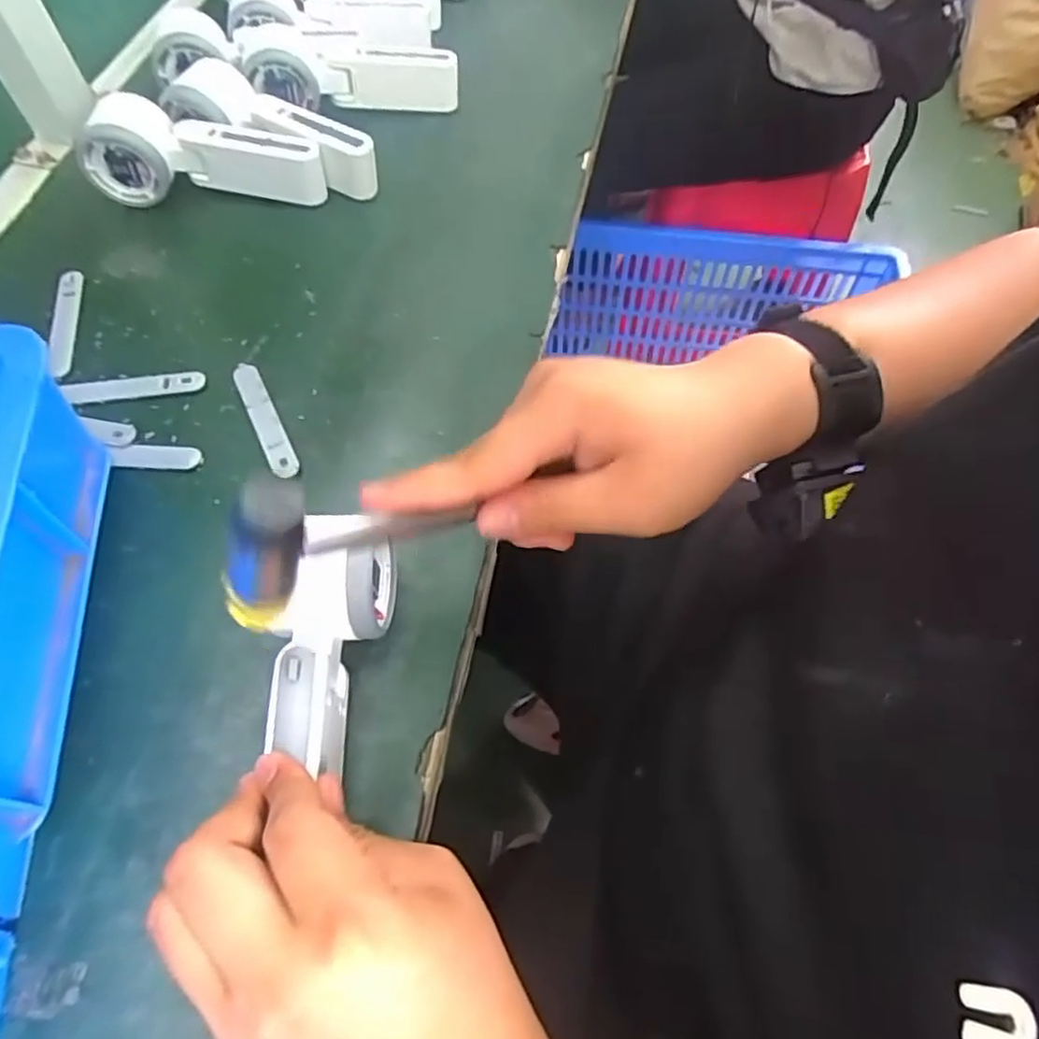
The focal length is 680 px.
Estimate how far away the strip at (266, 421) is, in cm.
40.2
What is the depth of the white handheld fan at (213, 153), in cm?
49.0
